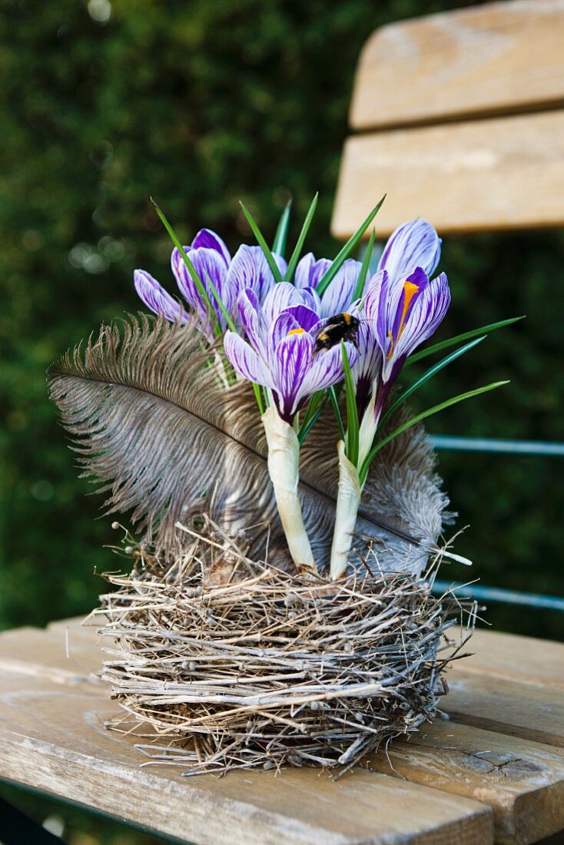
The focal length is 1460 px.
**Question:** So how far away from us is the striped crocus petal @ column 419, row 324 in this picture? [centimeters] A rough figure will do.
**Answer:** 51

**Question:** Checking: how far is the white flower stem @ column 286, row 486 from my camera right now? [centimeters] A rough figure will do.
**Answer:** 52

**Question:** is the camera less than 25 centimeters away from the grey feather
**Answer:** No.

